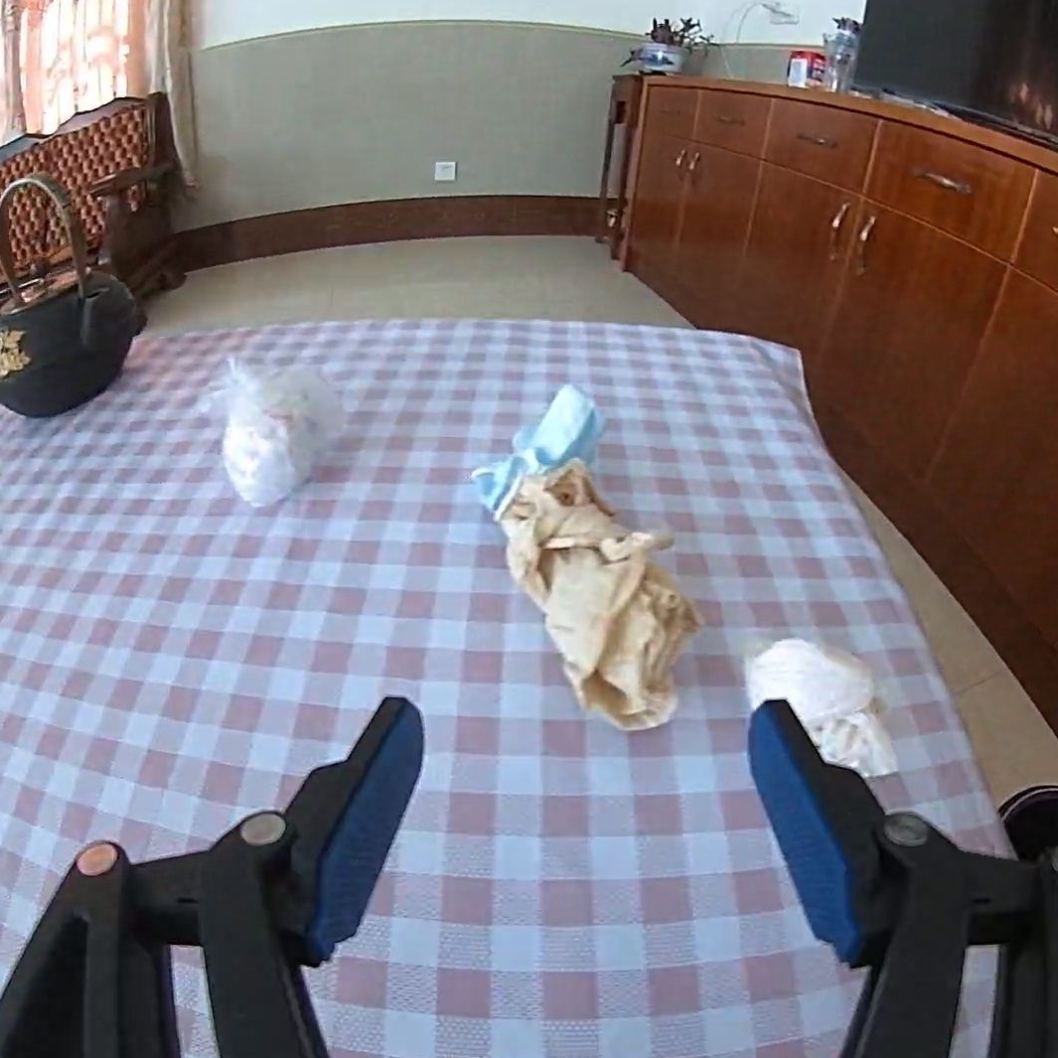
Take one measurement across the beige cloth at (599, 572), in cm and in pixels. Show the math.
Real size ≈ 9.7 cm
Edges: (547, 474), (674, 710)
Size in the image = √((674 - 547)² + (710 - 474)²) = 268 px
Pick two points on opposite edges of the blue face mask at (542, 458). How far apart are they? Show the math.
Real size ≈ 6.7 cm
Edges: (488, 511), (596, 407)
Size in the image = √((596 - 488)² + (511 - 407)²) = 150 px
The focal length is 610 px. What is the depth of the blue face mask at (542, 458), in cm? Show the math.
Distance from the camera = focal length × real size / size in the image = 610 × 6.7 / 150 = 27.2 cm
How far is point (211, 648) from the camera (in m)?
0.209
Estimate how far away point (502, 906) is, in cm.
15.3
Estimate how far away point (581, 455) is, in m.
0.272
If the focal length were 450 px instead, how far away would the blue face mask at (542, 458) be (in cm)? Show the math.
Distance from the camera = focal length × real size / size in the image = 450 × 6.7 / 150 = 20.1 cm
